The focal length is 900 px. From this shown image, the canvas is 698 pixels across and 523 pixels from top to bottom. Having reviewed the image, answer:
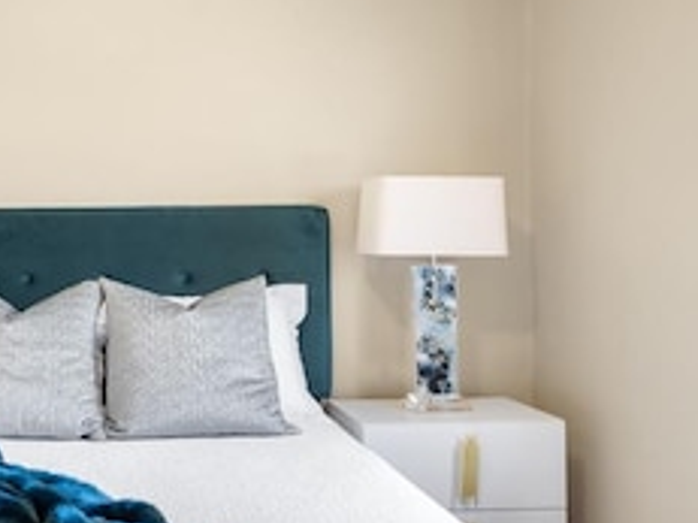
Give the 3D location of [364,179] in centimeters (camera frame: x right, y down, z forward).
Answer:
(3, -31, 347)

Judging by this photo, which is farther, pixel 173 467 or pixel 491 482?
pixel 491 482

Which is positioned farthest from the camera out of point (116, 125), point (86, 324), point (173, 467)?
point (116, 125)

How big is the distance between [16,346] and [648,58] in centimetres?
207

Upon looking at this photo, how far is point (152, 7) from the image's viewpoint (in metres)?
3.22

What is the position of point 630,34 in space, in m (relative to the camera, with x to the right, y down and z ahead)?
(0.81, -0.70, 3.05)

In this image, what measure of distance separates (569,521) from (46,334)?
76.3 inches

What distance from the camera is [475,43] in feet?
11.8

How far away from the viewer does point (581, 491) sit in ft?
11.1

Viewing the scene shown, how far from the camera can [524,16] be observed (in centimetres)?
364

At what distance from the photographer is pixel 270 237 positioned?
3276 mm

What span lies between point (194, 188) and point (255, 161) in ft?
0.81

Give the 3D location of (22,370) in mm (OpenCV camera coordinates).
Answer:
(-972, 330, 2545)

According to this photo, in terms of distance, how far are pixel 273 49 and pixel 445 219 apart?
90cm

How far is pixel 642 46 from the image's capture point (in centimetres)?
300

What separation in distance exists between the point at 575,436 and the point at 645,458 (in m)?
0.38

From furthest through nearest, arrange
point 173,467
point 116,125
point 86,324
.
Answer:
point 116,125 > point 86,324 > point 173,467

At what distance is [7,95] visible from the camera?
3.08 meters

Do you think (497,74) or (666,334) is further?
(497,74)

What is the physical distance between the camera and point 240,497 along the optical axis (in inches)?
80.1

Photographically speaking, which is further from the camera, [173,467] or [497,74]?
[497,74]

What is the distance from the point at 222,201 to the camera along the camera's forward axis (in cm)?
333

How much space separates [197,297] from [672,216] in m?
1.45
